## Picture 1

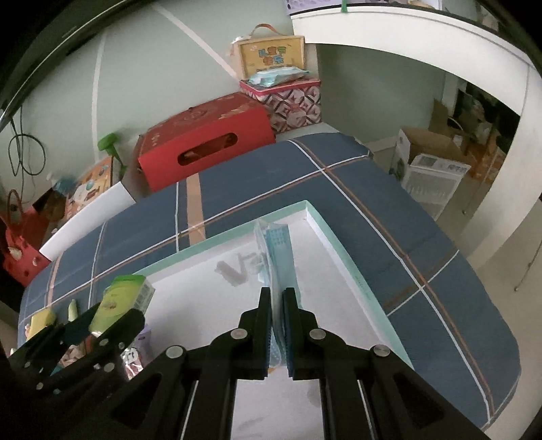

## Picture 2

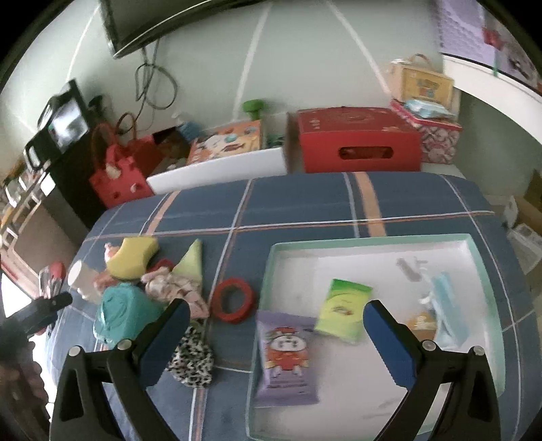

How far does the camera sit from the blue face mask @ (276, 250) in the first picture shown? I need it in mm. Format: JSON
{"result_mm": 123}
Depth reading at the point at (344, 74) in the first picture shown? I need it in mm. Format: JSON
{"result_mm": 637}
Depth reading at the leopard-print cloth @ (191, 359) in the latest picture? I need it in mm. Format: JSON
{"result_mm": 190}
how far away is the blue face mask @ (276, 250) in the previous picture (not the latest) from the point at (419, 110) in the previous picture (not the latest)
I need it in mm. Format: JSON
{"result_mm": 1444}
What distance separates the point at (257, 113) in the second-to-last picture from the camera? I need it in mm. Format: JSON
{"result_mm": 436}
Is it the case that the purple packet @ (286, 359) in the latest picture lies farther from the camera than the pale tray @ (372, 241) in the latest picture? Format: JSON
{"result": false}
